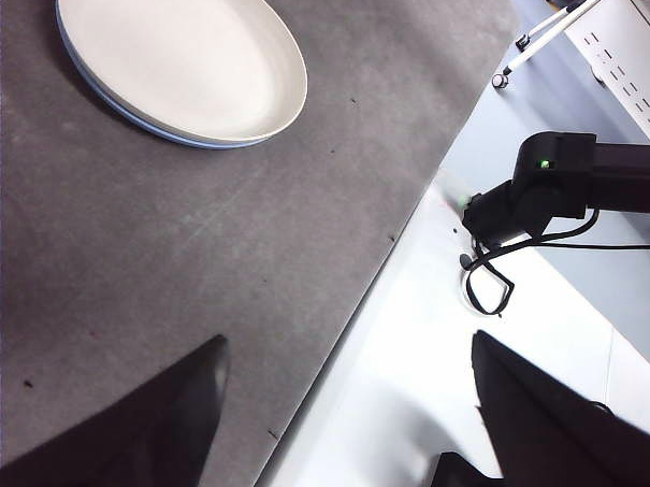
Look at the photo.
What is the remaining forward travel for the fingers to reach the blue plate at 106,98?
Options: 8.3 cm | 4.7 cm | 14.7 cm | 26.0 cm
26.0 cm
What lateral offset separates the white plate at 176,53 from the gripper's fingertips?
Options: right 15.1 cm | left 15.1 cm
left 15.1 cm
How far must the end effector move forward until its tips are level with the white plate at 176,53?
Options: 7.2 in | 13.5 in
13.5 in
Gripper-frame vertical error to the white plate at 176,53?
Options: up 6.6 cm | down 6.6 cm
up 6.6 cm
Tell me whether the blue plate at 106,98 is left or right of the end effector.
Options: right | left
left
